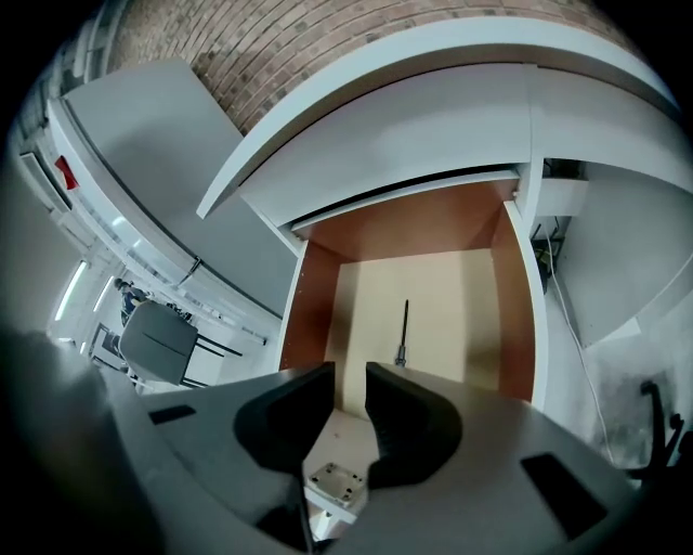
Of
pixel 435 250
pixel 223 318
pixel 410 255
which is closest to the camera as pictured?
pixel 435 250

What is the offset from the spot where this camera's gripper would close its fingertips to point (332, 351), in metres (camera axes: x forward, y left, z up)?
(0.176, 0.023, -0.078)

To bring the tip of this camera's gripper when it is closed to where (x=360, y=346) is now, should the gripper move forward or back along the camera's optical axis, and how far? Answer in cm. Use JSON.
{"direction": "forward", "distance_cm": 15.3}

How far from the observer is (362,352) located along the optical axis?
0.253 meters

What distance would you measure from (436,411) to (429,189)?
17.0 centimetres

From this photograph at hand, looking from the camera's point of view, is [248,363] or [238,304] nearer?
[238,304]

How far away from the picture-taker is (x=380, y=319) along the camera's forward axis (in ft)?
0.848

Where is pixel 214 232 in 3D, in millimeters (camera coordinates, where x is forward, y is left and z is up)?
(432, 436, 153)

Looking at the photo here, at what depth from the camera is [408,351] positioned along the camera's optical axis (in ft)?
0.714

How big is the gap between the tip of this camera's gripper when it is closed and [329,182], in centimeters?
15.8

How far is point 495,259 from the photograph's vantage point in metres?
0.179

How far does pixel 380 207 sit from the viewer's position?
6.89 inches

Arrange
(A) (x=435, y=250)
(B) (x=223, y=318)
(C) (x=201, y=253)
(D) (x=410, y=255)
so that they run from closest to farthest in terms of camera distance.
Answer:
(A) (x=435, y=250) < (D) (x=410, y=255) < (C) (x=201, y=253) < (B) (x=223, y=318)

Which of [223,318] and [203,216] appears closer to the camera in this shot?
[203,216]

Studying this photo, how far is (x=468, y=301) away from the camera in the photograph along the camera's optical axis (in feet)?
0.652

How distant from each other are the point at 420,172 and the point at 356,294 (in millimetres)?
220

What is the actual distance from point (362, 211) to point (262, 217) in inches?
5.86

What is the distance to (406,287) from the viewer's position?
0.835 feet

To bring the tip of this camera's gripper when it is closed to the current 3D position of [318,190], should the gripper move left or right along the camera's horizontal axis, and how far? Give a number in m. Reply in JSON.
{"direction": "left", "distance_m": 0.026}

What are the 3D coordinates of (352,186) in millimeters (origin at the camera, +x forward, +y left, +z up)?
(150, -3, 92)

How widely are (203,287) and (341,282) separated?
0.481 meters

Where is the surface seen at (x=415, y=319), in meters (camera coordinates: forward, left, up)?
(0.230, -0.098, -0.059)

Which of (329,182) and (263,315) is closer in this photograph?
(329,182)

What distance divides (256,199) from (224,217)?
415 millimetres

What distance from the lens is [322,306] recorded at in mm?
292

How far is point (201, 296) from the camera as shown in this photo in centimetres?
56.4

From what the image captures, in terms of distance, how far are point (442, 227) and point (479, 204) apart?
54 mm
